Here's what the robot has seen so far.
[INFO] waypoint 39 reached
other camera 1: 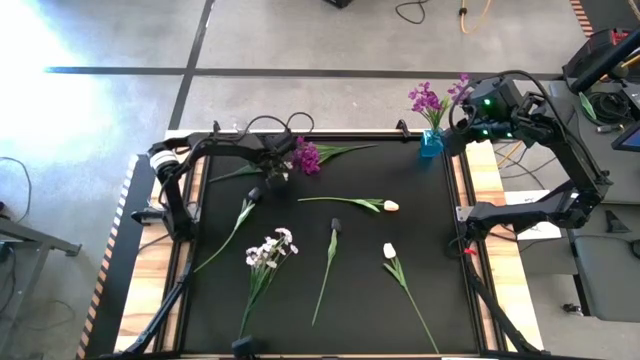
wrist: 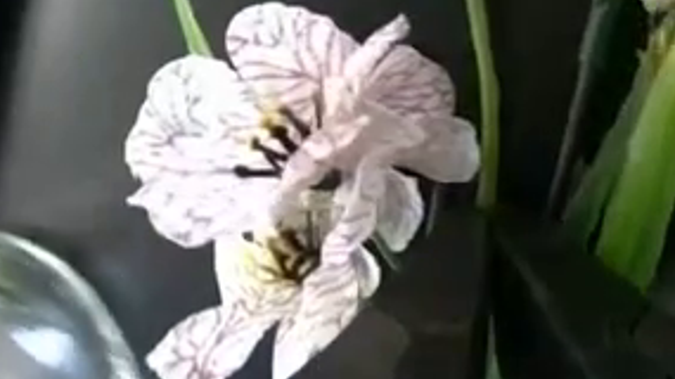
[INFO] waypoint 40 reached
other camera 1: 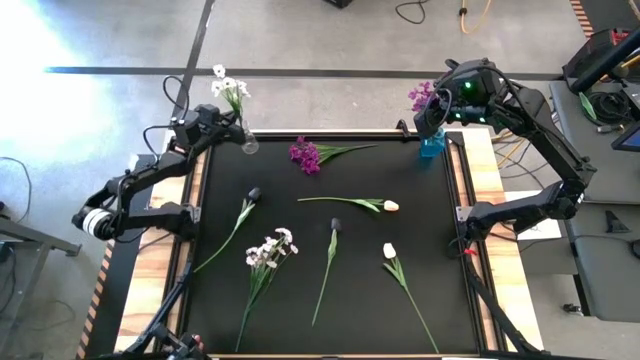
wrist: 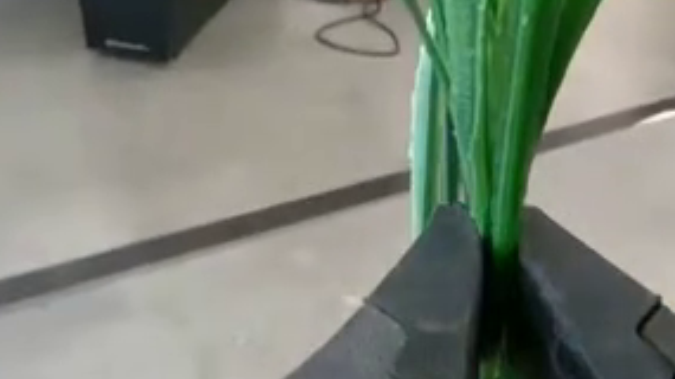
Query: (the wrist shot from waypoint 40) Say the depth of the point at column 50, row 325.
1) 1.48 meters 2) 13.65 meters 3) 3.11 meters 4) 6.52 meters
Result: 1
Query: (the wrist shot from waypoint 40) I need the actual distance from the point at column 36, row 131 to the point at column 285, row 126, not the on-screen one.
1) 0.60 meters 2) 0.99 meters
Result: 1
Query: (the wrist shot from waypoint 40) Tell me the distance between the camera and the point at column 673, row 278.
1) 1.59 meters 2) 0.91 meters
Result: 1
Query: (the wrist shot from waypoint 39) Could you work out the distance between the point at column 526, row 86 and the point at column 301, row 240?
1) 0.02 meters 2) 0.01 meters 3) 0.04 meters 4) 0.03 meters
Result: 3
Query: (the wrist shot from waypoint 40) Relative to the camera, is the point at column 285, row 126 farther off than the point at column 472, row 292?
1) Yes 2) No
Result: 1
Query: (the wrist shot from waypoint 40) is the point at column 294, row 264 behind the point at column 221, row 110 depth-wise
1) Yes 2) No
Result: 2
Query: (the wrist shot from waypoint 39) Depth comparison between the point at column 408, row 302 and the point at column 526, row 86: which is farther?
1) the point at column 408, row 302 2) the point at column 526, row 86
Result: 2
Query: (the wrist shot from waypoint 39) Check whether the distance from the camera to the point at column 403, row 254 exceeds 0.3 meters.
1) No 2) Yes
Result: 1
